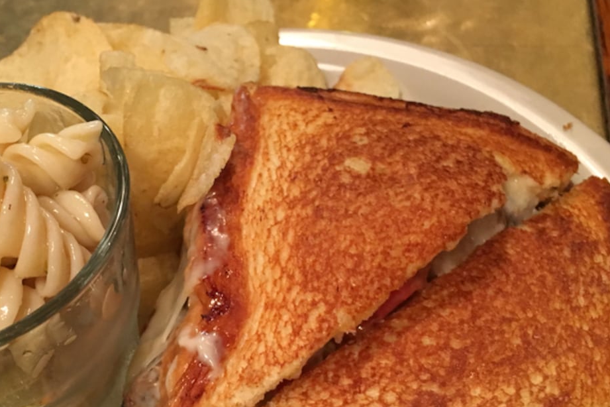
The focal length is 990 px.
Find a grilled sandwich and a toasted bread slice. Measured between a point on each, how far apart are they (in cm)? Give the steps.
Grilled sandwich: at (333, 233), depth ~ 25.0 cm
Toasted bread slice: at (489, 399), depth ~ 23.1 cm
Offset in the image plane ~ 5.2 cm
Depth offset = 25.0 - 23.1 = 1.9 cm
Straight-line distance = sqrt(offset in the image plane**2 + depth offset**2) = sqrt(5.2**2 + 1.9**2) = 5.5 cm
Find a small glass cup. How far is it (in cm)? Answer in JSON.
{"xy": [28, 360], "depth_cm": 22.9}
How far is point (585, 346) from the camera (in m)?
0.239
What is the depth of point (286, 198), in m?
0.265
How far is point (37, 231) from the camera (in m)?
0.226
